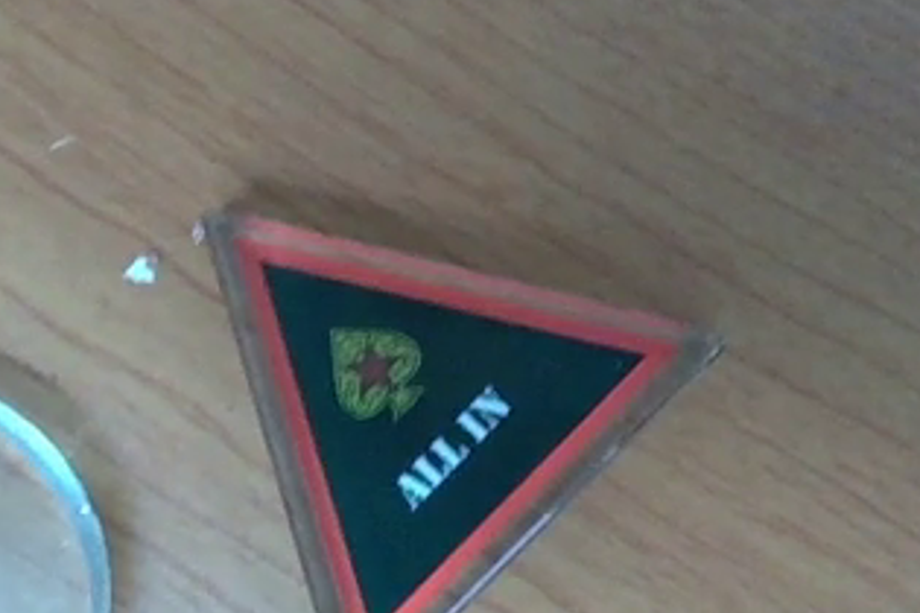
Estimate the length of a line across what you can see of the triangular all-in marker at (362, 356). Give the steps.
True size ~ 6.1 cm
Edges: (219, 213), (539, 533)
Apparent size = sqrt((539 - 219)**2 + (533 - 213)**2) = 453 px
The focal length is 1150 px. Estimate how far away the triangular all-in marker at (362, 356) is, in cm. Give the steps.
Depth = focal length * true size / apparent size = 1150 * 6.1 / 453 = 15.5 cm
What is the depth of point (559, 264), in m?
0.155
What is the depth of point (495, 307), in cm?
15.2
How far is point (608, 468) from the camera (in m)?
0.156
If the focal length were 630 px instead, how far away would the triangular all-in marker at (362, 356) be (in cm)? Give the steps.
Depth = focal length * true size / apparent size = 630 * 6.1 / 453 = 8.5 cm
